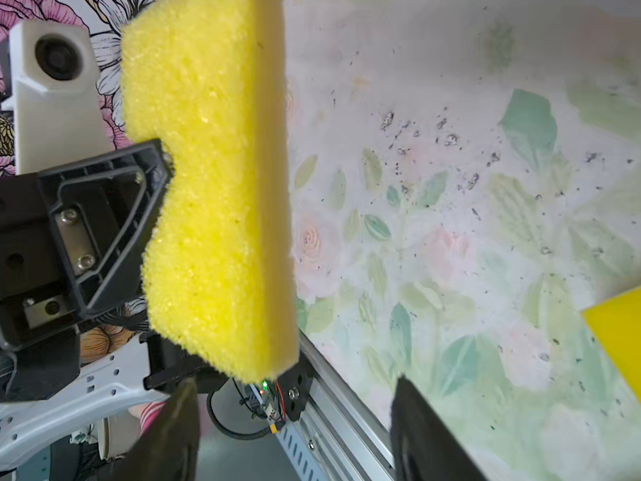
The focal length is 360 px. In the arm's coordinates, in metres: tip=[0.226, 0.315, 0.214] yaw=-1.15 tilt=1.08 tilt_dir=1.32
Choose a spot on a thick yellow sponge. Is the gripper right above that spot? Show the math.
Thick yellow sponge: pixel (202, 47)
Going straight down, the gripper lands at: (588, 309)
Offset right in the image ≈ -0.021 m
Offset up in the image ≈ 0.092 m
Image right, in the arm's axes = (cos(yaw), sin(yaw)) = (cos(-1.15), sin(-1.15)) = (0.408, -0.913)
Image up, in the arm's axes = (-sin(yaw), cos(yaw)) = (0.913, 0.408)
Move = offset right × image right + offset up × image up = -0.021 × (0.408, -0.913) + 0.092 × (0.913, 0.408) = (0.075, 0.057) m
Target = tip + move = (0.226, 0.315) + (0.075, 0.057) = (0.301, 0.372) m
Length of the move = √(0.075² + 0.057²) = 0.094 m
Lined up (within 0.02 m)? 0.094 ≥ 0.02, so no
